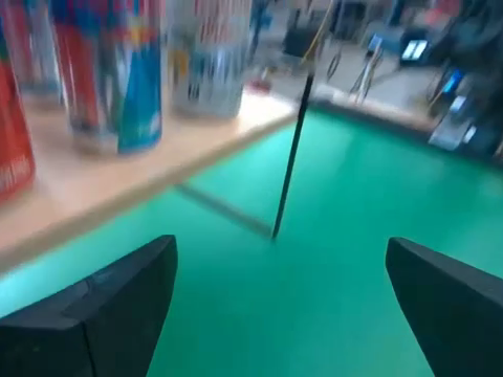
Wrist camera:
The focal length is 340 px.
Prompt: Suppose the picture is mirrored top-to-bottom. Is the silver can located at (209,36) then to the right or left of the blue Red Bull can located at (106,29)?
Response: right

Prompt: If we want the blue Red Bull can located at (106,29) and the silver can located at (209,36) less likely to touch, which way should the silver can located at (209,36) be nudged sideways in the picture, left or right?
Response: right

